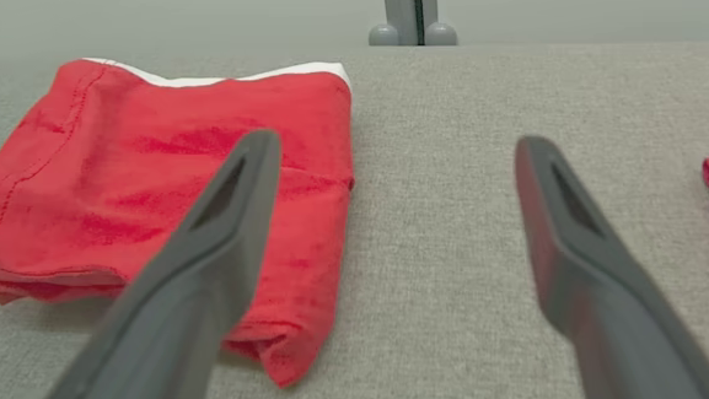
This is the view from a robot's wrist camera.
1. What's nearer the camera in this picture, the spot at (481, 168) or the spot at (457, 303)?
Looks like the spot at (457, 303).
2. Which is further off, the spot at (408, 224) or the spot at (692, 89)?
The spot at (692, 89) is farther.
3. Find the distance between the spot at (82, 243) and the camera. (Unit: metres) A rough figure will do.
0.25 m or so.
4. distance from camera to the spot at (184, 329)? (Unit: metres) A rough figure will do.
Around 0.08 m.
